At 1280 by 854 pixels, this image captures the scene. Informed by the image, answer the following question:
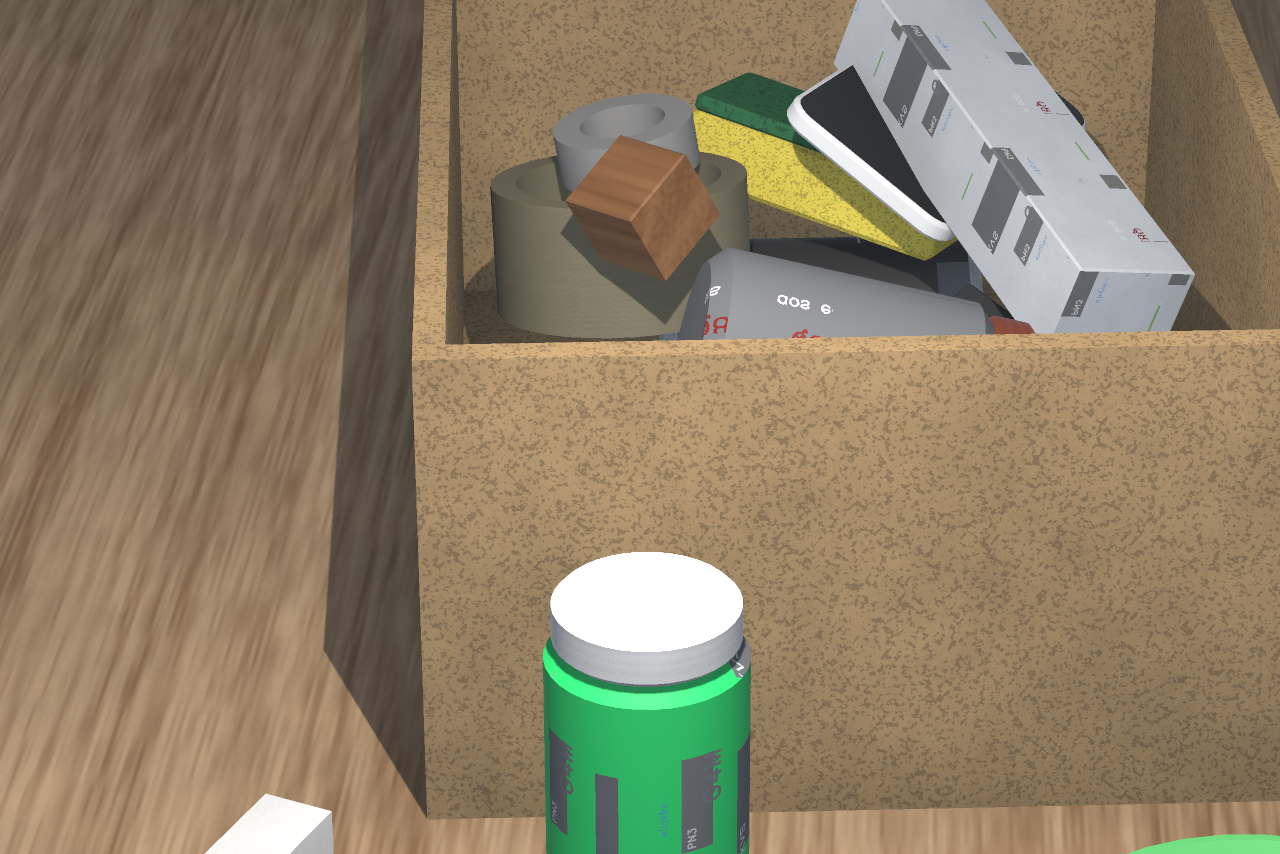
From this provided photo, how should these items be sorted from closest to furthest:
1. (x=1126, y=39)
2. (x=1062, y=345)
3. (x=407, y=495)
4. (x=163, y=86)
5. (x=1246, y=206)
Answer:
1. (x=1062, y=345)
2. (x=1246, y=206)
3. (x=407, y=495)
4. (x=1126, y=39)
5. (x=163, y=86)

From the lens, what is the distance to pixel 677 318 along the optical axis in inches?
59.37

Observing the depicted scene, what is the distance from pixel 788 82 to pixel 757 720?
396 mm

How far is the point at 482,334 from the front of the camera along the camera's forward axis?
1.685 m

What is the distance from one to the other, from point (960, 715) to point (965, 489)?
8.4cm

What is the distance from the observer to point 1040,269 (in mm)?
1447

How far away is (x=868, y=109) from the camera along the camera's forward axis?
1.542m

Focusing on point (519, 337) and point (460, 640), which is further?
point (519, 337)

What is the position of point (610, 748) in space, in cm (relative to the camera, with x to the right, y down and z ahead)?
(-0.9, 9.4, 121.5)

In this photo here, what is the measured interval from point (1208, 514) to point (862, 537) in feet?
0.363

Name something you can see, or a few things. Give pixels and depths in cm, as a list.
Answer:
- jar [647, 709]: 120.6 cm
- box [1013, 170]: 146.7 cm

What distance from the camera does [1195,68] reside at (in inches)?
62.01

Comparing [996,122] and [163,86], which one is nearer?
[996,122]

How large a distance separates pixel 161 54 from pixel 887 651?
0.715m

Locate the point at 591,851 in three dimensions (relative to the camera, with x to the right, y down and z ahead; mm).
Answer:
(-14, 126, 1235)

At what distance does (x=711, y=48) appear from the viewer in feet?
5.490

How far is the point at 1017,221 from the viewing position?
1.461 metres

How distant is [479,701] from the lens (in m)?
1.357
